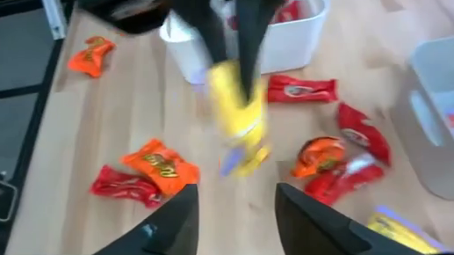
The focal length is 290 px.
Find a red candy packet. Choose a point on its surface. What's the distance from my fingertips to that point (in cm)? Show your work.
Where the fingertips would meet: pixel (245, 199), depth ≈ 10.9 cm
Red candy packet: pixel (357, 129), depth ≈ 30.4 cm
Ahead = object depth - fingertip depth = 30.4 - 10.9 = 19.5 cm
Right of the fingertips ≈ 13.9 cm
Down from the fingertips ≈ -4.0 cm
Straight-line distance = √(ahead² + right² + down²) = √(19.5² + 13.9² + (-4.0)²) = 24.3 cm
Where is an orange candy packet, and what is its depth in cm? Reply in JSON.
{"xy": [157, 161], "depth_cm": 32.3}
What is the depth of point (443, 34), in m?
0.367
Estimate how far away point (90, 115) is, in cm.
40.2
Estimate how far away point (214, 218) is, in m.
0.302
